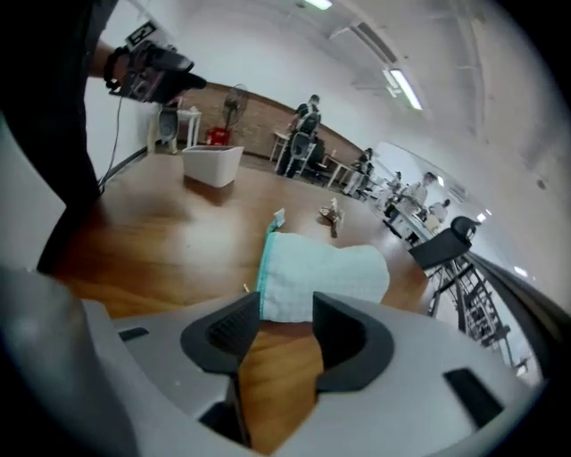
I'd like the distance from the camera to the point at (221, 171). Use cm. Answer: Somewhere near 27 cm.
what depth is the point at (252, 208) at
Use cm. Answer: Depth: 28 cm.
For the log: distance between the point at (265, 193) and the point at (310, 326) in cm? Answer: Just about 31 cm.
What's the camera's distance to the point at (265, 193) in cm? Answer: 36 cm from the camera.
How far is the point at (396, 307) located from the point at (252, 208) in cm? Answer: Roughly 39 cm.
What's the camera depth reading for the point at (386, 121) in cm? Answer: 294 cm, roughly.
How far would I have to move to get from the point at (221, 171) to the point at (386, 121) in a straight line in cm? Answer: That's roughly 526 cm.
